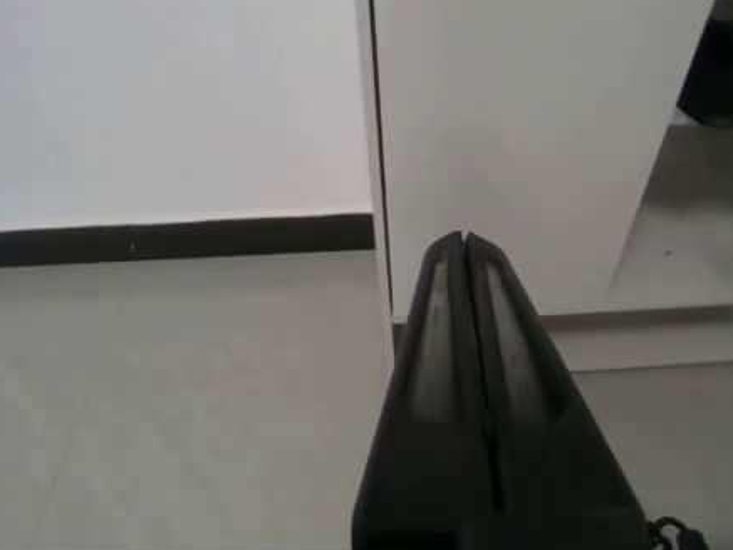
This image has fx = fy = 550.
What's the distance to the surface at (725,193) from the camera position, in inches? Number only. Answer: 22.9
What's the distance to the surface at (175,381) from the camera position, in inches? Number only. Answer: 24.3
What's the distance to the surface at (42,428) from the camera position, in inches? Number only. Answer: 23.5
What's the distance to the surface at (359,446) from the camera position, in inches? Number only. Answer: 21.9
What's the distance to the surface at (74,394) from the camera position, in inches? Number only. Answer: 24.3
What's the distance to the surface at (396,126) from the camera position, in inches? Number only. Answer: 14.0
